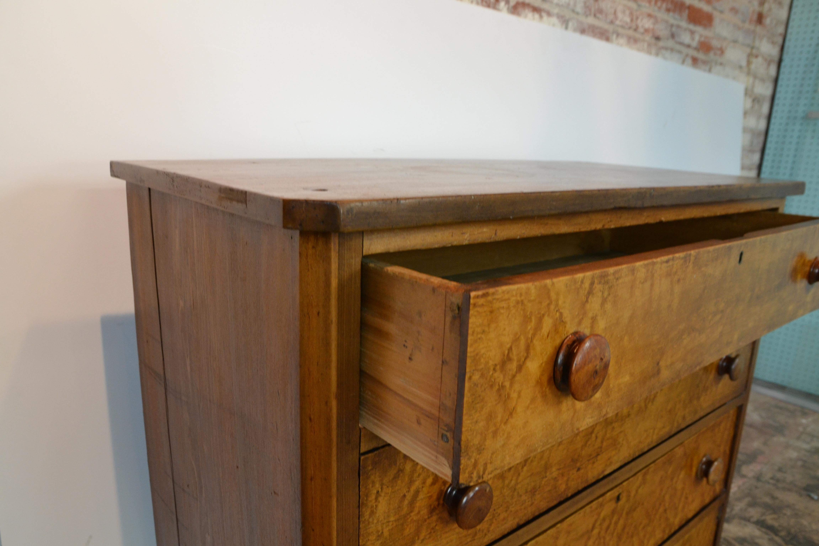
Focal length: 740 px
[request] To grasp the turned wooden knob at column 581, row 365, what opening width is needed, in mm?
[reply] About 54 millimeters.
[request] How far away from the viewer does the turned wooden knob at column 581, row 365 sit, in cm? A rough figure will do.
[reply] Estimated at 61 centimeters.
